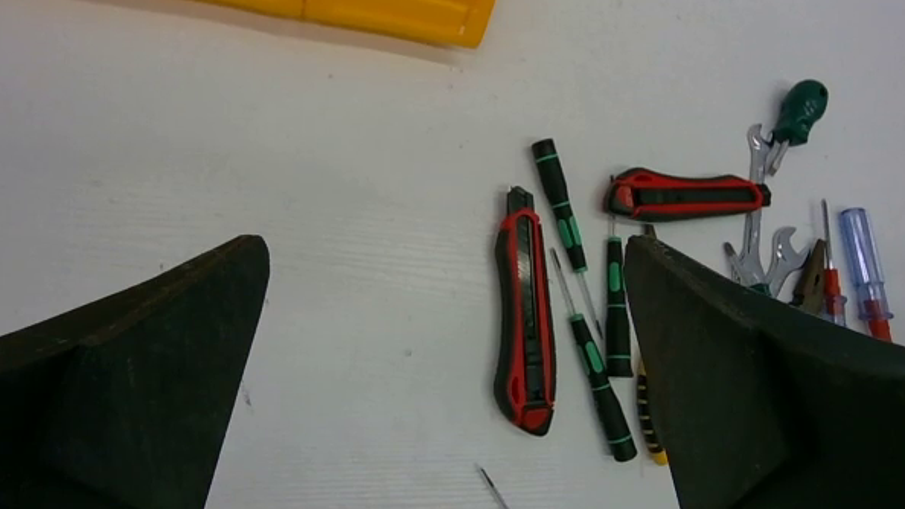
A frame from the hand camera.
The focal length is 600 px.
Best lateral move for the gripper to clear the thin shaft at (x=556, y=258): left.
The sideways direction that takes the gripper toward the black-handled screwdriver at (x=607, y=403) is right.
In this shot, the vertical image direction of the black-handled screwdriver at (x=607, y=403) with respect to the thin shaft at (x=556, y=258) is down.
